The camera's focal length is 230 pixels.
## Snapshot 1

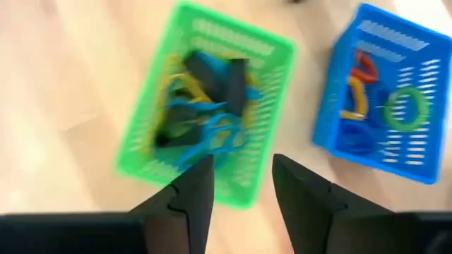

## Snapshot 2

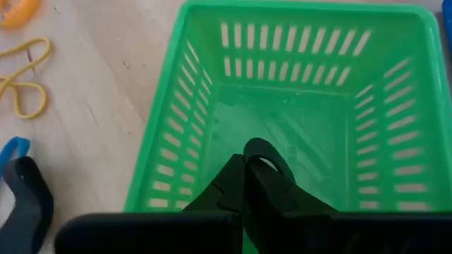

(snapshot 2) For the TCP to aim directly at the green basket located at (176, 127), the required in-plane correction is 3 cm to the left and 2 cm up.
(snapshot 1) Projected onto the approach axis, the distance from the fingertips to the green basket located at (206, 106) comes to 11 cm.
